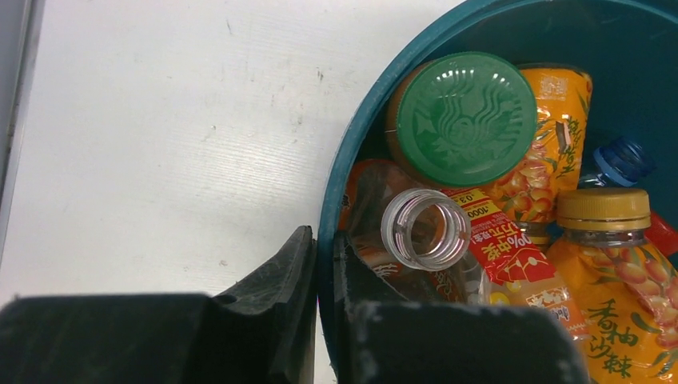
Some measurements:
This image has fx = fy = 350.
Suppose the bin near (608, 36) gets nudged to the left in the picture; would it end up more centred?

Yes.

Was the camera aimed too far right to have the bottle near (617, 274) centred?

No.

